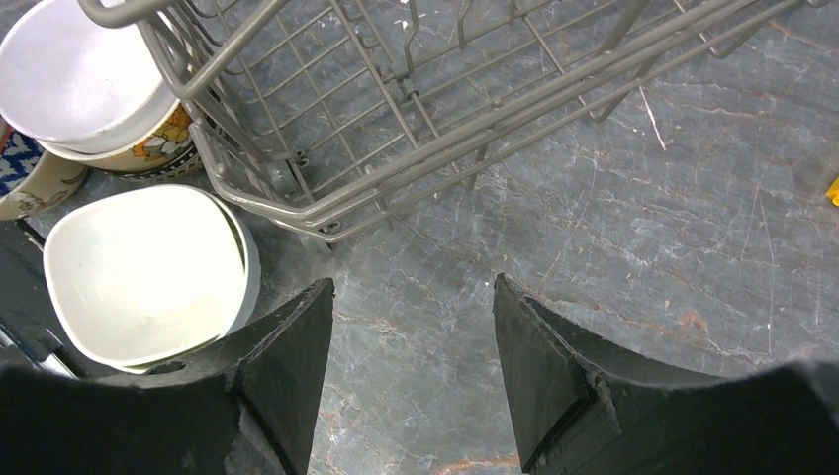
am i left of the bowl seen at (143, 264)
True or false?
False.

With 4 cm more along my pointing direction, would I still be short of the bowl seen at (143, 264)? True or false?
True.

